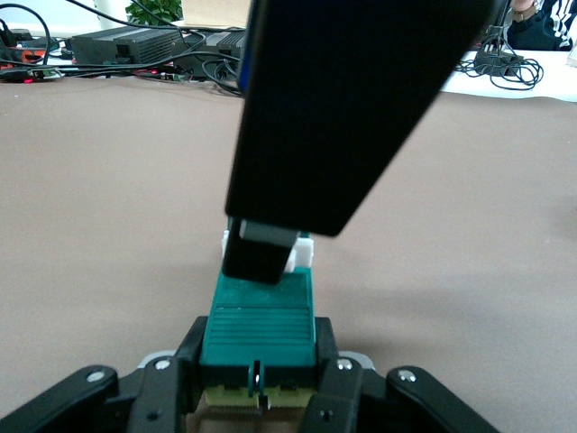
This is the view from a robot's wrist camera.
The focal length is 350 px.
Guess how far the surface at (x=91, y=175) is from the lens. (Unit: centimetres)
30.1 centimetres
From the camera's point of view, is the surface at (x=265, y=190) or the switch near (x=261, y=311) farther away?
The switch near (x=261, y=311)
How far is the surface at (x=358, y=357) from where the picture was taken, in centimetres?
14.9 centimetres
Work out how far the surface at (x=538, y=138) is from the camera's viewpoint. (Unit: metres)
0.408 metres
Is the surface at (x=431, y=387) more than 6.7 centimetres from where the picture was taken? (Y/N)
Y
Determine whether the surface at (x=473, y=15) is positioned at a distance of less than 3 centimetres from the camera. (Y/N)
N
